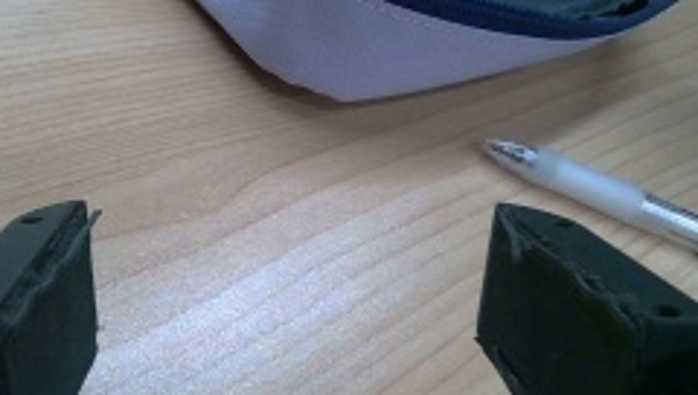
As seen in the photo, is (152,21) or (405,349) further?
(152,21)

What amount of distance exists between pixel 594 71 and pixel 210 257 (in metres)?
0.199

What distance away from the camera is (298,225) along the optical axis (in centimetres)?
16.6

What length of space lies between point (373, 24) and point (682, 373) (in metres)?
0.119

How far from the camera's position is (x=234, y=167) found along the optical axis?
0.169 metres

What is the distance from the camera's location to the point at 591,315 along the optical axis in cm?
8.4

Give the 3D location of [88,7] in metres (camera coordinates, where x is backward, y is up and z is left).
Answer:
(-0.184, 0.057, 0.078)

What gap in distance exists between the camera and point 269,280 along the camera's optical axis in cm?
15.2

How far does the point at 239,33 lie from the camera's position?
0.188m

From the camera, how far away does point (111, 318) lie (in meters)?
0.128

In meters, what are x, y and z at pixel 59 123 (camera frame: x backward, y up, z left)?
(-0.154, 0.019, 0.074)

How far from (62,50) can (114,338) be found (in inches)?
3.47

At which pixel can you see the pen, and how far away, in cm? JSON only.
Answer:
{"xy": [652, 213], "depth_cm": 22.2}

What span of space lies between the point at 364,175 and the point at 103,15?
3.59 inches

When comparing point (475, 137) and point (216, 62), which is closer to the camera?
point (216, 62)

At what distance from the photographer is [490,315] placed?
108 mm

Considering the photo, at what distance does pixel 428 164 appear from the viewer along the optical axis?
20.3 cm

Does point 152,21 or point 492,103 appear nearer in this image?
point 152,21
